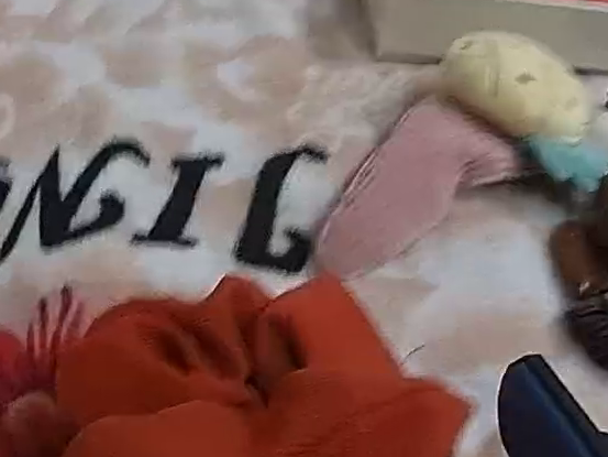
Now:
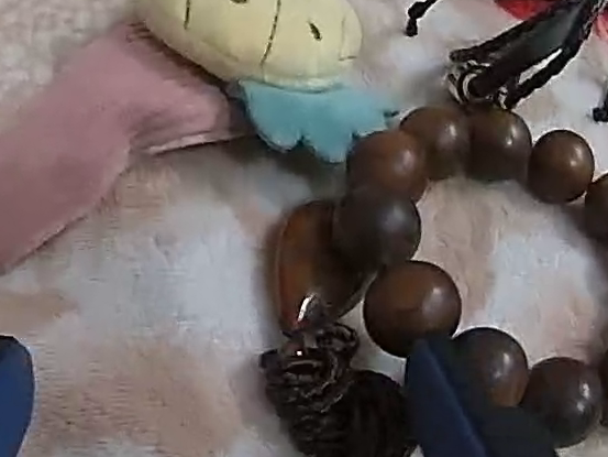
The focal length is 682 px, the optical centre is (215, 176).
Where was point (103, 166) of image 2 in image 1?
[443, 195]
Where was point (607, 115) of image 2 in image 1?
out of view
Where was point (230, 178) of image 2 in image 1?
[519, 204]
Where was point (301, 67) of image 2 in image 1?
[566, 128]
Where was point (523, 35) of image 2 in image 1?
out of view
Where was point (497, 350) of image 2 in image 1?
out of view
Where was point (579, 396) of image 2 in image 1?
out of view
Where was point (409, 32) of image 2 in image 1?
out of view
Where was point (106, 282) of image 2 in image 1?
[455, 271]
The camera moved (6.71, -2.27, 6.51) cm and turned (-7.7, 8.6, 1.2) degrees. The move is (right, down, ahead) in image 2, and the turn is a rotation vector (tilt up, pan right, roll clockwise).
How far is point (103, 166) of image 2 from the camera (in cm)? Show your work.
Match in image 1: (443, 195)
Lens distortion: too large to triangulate
Depth ≈ 15.6 cm
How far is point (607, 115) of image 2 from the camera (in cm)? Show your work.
Match in image 1: out of view, so can't triangulate
Depth ≈ 19.1 cm
